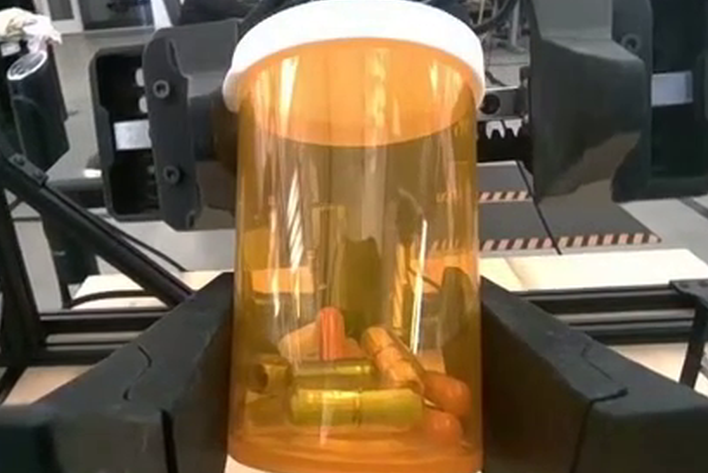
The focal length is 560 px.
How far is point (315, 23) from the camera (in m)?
0.090
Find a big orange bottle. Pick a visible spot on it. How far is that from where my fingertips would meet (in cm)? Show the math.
Where the fingertips would meet: at (339, 295), depth ≈ 10.9 cm
Big orange bottle: at (357, 239), depth ≈ 8.5 cm
Forward = object depth - fingertip depth = 8.5 - 10.9 = -2.4 cm
Right of the fingertips ≈ 0.0 cm
Down from the fingertips ≈ -1.2 cm
Distance = sqrt(forward^2 + right^2 + down^2) = sqrt((-2.4)^2 + 0.0^2 + (-1.2)^2) = 2.7 cm
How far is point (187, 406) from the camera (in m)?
0.068
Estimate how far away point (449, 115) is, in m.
0.091
